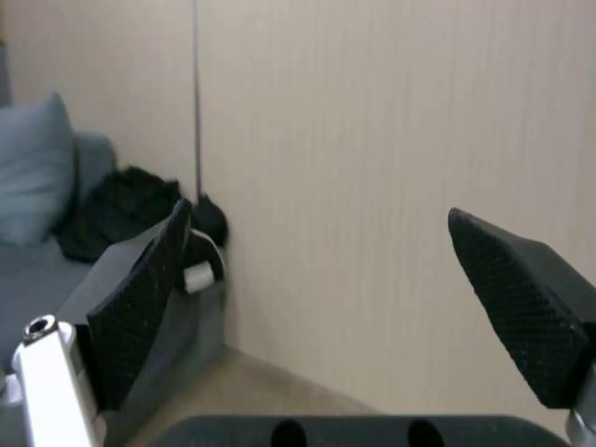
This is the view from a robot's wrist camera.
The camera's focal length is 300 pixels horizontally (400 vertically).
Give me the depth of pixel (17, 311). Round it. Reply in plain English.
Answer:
Around 58 centimeters.
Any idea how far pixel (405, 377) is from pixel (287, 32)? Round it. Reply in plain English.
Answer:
Around 75 centimeters.
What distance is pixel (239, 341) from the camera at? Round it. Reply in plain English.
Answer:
102 centimeters from the camera.
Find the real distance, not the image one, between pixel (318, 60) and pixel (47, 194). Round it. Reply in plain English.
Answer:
About 93 centimeters.
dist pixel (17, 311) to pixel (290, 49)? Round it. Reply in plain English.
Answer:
approx 75 centimeters
